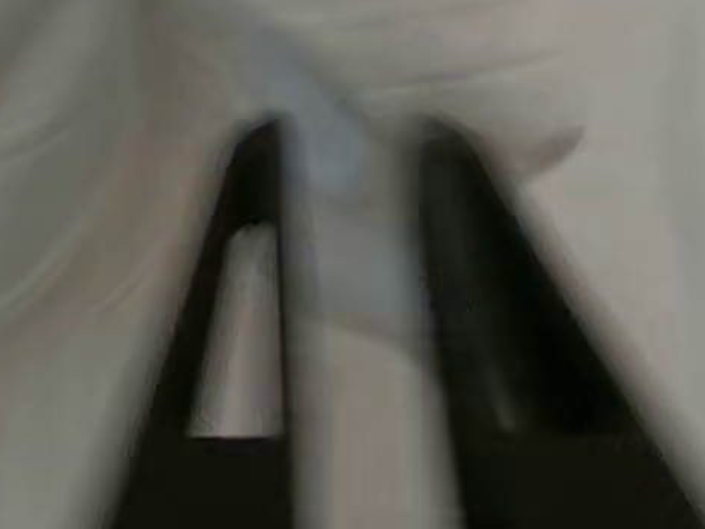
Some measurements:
1. Give me the depth of the spot at pixel column 30, row 55.
I'd estimate 15.4 centimeters.
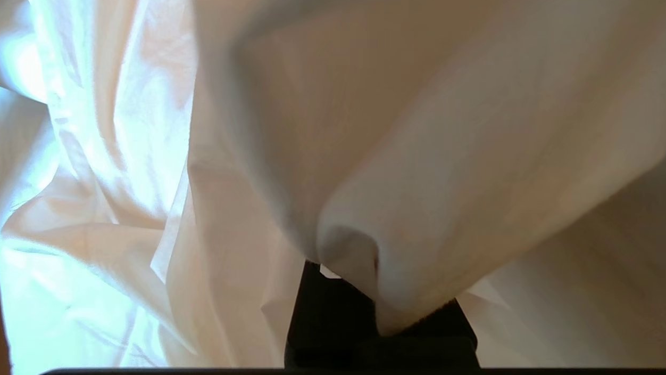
2. Give me the depth of the spot at pixel column 46, row 31.
I'd estimate 28.2 centimeters.
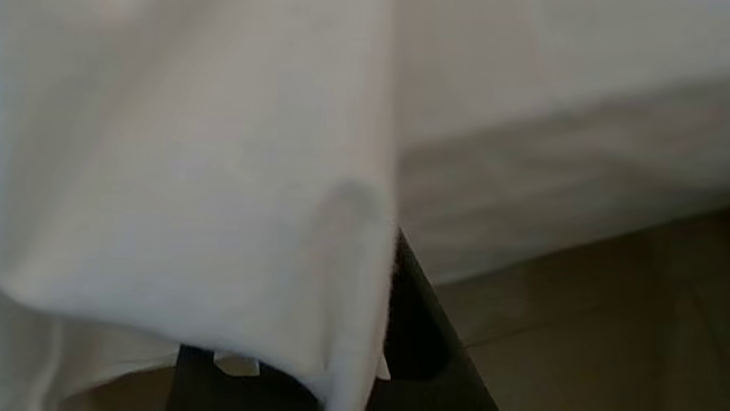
3. Give me the depth of the spot at pixel column 565, row 216.
I'd estimate 35.8 centimeters.
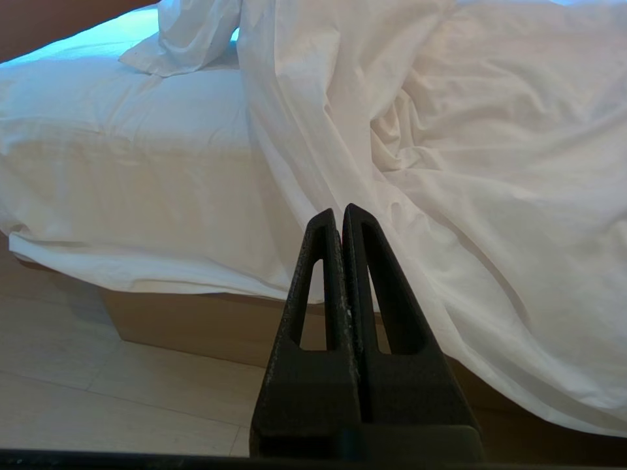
4. Give me the depth of the spot at pixel column 590, row 371.
I'd estimate 37.2 centimeters.
